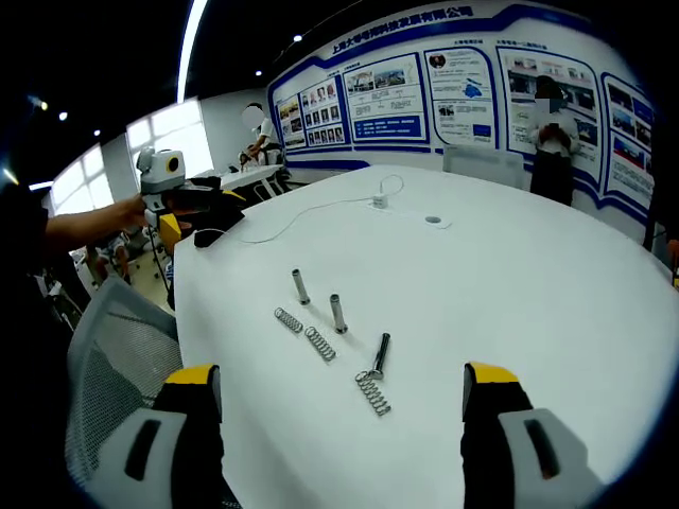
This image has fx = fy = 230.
[INFO] point column 468, row 188 camera depth: 730 millimetres
[INFO] point column 357, row 164/point column 456, row 267 farther from lens: point column 357, row 164
[INFO] est. distance point column 516, row 222 to point column 468, row 188: 319 millimetres
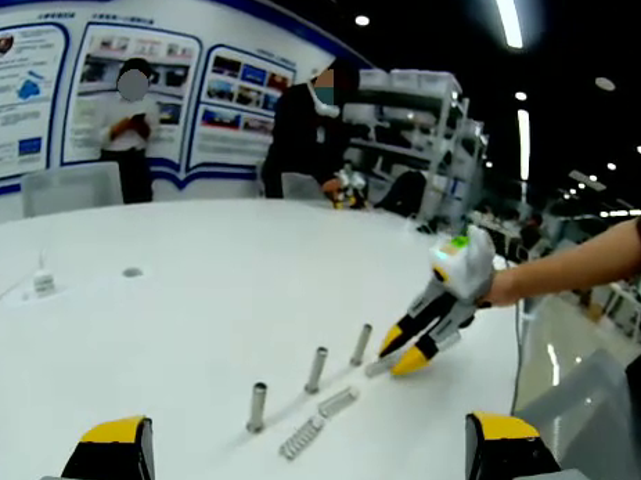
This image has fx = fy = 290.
[INFO] point column 82, row 151 camera depth: 1421 millimetres
[INFO] point column 489, row 360/point column 432, row 85 farther from lens: point column 432, row 85
[INFO] est. distance point column 432, row 85 to point column 489, row 360: 2411 millimetres
